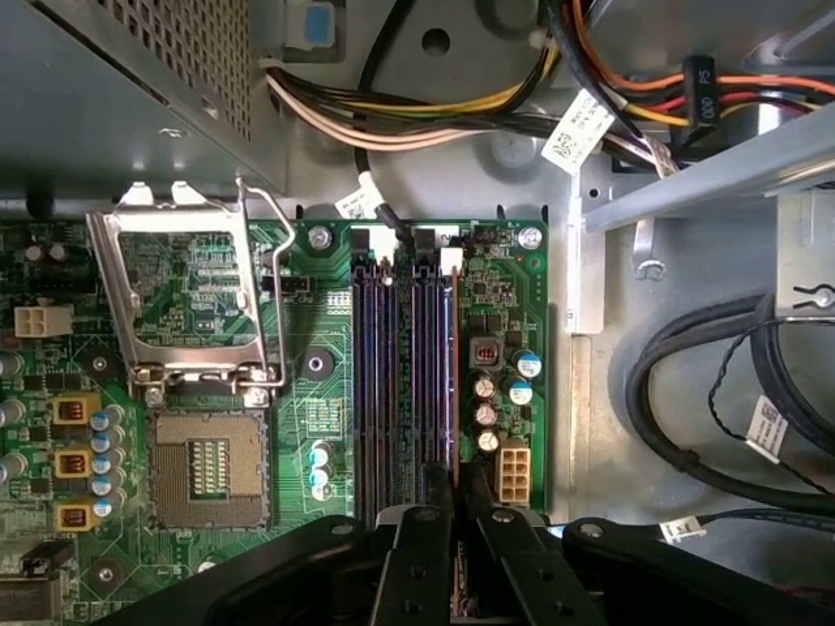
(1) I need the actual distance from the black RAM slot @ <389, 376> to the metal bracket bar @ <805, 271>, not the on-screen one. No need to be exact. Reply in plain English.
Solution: Roughly 12cm.
